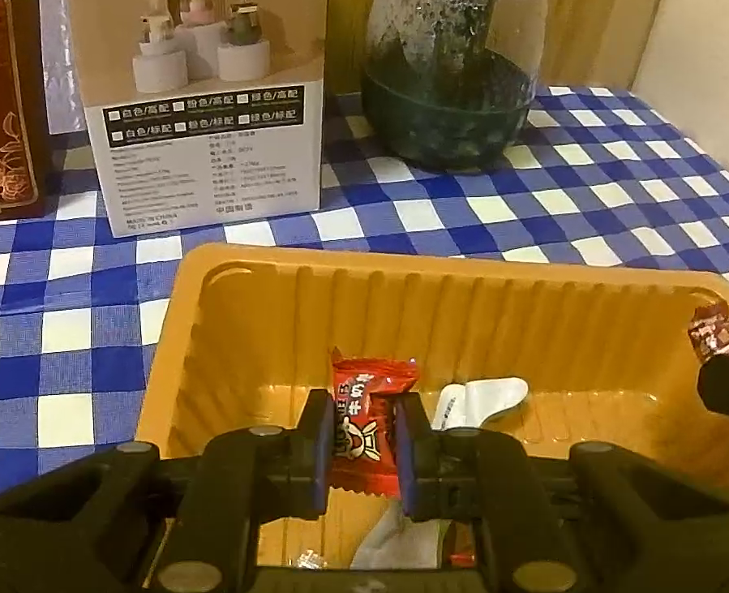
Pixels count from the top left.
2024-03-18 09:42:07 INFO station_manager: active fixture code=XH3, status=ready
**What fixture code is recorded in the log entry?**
The code is XH3.

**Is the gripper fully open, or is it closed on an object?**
Closed on an object.

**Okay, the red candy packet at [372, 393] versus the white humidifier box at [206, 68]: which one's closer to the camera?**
the red candy packet

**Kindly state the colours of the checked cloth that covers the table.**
The checked cloth is blue and white.

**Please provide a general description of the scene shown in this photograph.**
A dark gripper holds a small red wrapped packet over an orange plastic tray containing a few other small items. The tray rests on a blue and white checked cloth. Behind it stand a printed cardboard box and a rounded container with a dark lower part and a clear upper part.

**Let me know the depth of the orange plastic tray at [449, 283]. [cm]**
26.4 cm

